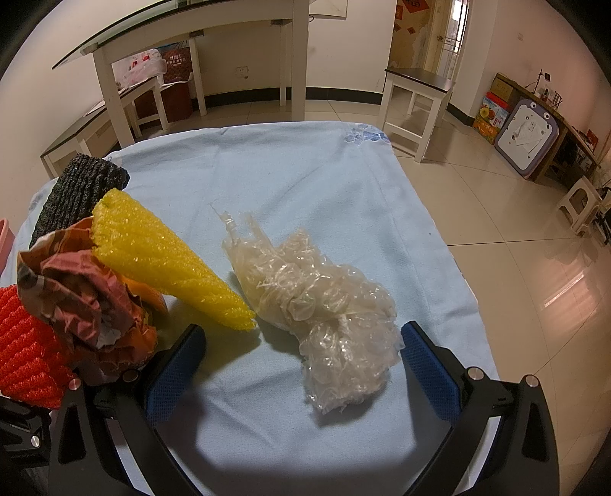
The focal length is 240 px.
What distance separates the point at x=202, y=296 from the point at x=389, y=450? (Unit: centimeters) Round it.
That's roughly 11 cm.
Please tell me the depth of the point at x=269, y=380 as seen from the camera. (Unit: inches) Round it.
Around 4 in.
